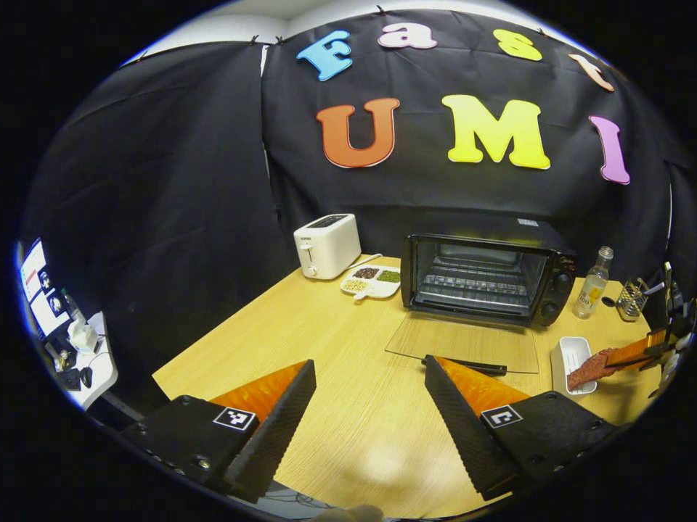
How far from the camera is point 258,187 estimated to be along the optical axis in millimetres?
794

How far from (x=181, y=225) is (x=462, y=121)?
1008mm

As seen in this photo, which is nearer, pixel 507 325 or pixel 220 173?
pixel 507 325

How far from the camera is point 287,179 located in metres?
0.809

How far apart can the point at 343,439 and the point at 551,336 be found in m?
0.436

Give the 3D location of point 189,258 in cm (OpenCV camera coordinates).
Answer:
(-59.1, -1.4, 71.3)

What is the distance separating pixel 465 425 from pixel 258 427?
0.284 feet

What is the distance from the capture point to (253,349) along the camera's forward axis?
0.413 m

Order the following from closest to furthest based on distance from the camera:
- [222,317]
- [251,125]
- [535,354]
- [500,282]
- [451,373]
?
1. [451,373]
2. [535,354]
3. [500,282]
4. [251,125]
5. [222,317]

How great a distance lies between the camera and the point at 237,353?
0.403m

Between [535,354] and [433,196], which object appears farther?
[433,196]

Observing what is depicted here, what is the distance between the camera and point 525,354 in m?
0.293

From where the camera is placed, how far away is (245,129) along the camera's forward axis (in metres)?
0.669

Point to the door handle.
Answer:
(475, 366)

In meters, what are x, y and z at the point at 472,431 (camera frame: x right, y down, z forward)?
(0.046, 0.077, 0.057)

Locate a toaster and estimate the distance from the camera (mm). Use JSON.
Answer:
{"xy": [327, 245], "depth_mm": 591}

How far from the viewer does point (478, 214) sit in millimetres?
625

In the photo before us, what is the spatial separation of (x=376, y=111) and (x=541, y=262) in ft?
2.274

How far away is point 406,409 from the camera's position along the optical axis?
0.850 ft

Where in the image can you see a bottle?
[593, 283]
